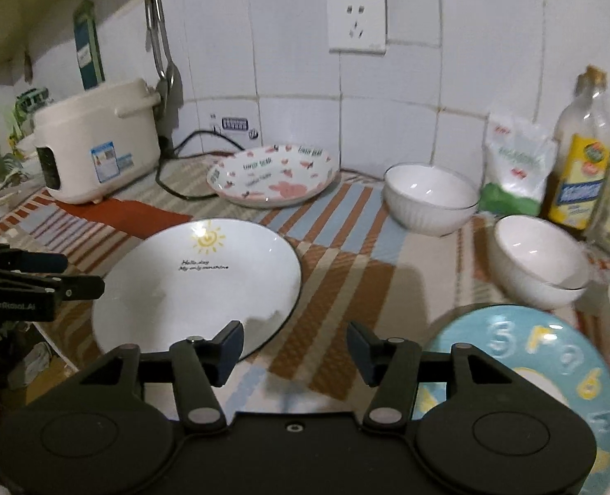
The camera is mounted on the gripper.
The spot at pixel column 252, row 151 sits 52.0 cm from the camera.
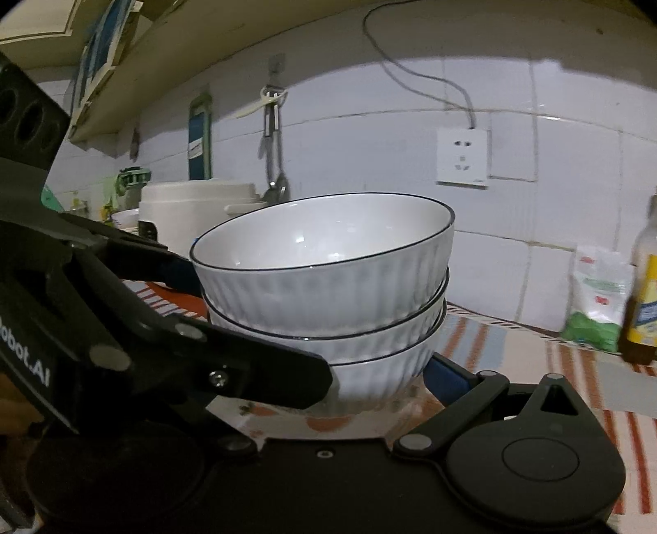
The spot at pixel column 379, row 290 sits 8.3 cm from the camera.
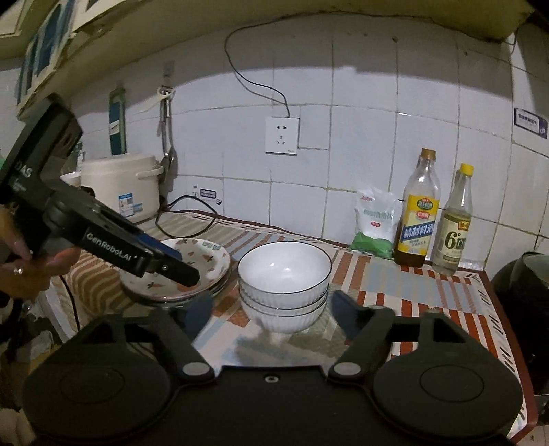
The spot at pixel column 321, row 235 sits 66.0 cm from the camera.
